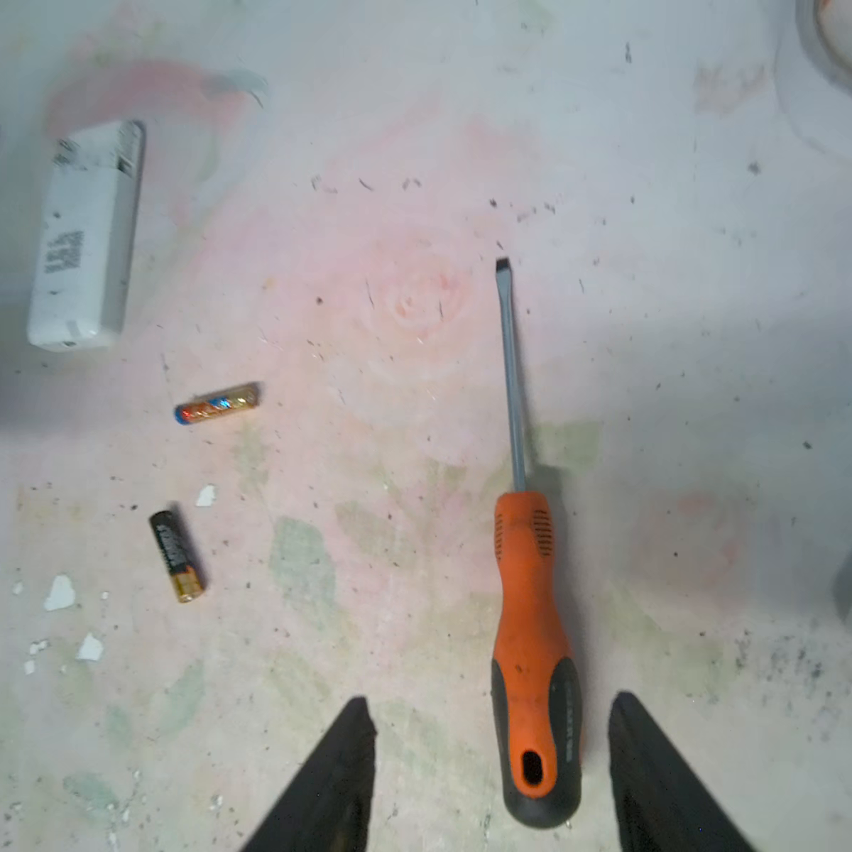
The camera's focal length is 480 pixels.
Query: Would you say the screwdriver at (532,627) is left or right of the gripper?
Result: right
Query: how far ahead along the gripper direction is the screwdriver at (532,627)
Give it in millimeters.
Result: roughly 59 mm
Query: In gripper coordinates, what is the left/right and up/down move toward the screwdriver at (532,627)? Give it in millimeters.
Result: right 18 mm, then down 38 mm
